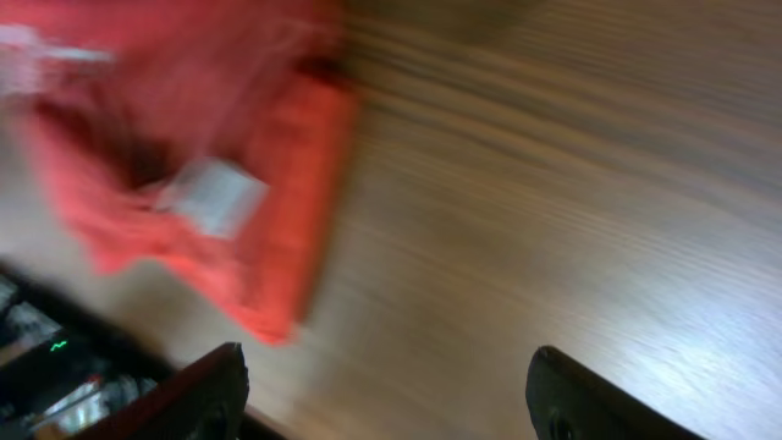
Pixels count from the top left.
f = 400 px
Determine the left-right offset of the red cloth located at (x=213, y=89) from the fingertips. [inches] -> 3.5 inches to the left
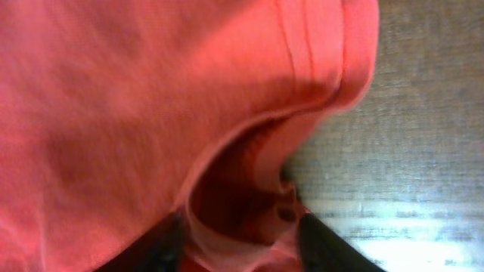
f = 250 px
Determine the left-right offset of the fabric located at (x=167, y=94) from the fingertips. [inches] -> 1.1 inches to the left
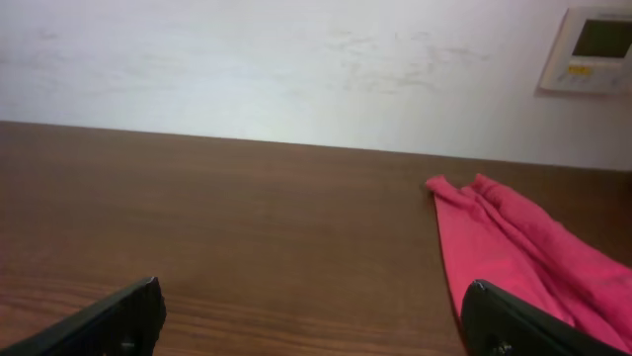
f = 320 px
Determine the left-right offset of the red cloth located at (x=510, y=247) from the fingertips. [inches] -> 8.8 inches to the right
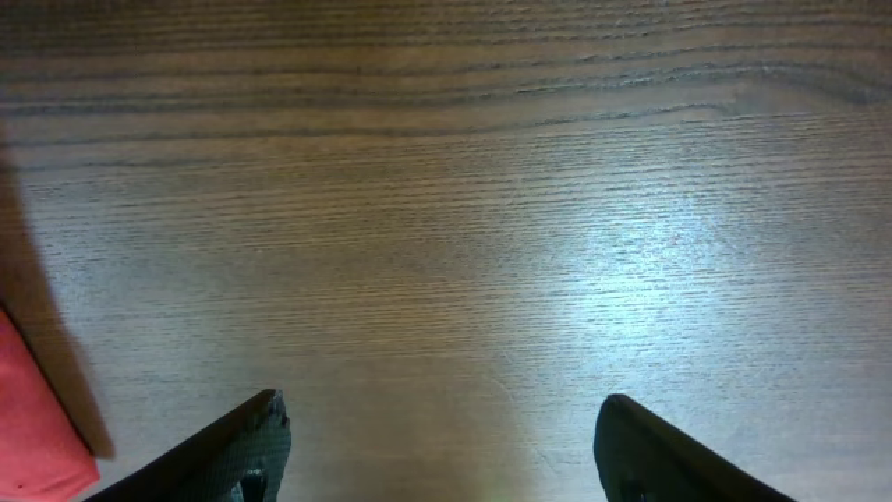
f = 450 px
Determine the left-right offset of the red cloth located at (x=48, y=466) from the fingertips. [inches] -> 7.8 inches to the left
